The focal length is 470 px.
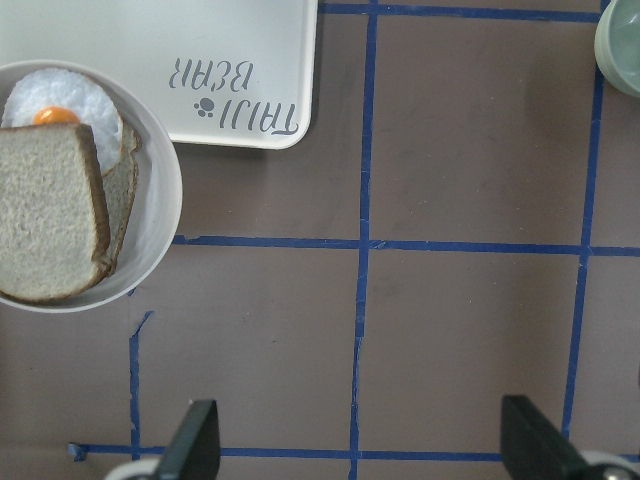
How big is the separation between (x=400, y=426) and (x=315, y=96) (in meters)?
0.373

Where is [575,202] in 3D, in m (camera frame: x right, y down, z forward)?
(0.270, -0.040, 0.496)

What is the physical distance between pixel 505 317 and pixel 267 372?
268 mm

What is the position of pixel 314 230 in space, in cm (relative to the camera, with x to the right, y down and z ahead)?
(-0.8, -1.0, 49.5)

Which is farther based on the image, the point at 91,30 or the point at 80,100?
the point at 91,30

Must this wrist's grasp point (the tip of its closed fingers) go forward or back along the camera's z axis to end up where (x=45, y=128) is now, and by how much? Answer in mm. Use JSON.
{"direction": "forward", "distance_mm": 162}

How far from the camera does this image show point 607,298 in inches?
20.05

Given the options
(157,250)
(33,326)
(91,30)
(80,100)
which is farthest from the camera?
(33,326)

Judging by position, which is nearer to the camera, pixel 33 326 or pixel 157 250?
pixel 157 250

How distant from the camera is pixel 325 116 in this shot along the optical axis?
480 millimetres

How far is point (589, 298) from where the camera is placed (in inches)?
20.04

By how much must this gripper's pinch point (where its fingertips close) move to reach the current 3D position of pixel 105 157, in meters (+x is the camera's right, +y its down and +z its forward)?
(-0.175, -0.120, 0.190)

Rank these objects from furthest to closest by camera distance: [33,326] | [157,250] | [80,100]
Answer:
1. [33,326]
2. [157,250]
3. [80,100]

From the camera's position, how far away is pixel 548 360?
517mm

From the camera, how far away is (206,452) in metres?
0.131

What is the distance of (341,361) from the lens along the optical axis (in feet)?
1.684

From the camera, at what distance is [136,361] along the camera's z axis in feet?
1.659

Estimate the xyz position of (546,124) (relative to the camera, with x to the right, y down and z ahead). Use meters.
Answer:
(0.234, -0.121, 0.485)

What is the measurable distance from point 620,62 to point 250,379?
1.657ft

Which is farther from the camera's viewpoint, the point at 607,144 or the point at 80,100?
the point at 607,144

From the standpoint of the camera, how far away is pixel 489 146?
0.487 meters

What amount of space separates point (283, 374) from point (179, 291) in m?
0.145

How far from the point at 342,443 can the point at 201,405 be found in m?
0.429

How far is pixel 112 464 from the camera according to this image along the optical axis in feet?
1.711

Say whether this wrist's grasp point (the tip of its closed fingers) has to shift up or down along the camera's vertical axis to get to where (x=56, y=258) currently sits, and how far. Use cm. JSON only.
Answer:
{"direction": "up", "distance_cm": 4.4}

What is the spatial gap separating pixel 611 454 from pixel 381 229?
376mm

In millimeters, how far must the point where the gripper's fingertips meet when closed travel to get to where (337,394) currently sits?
376
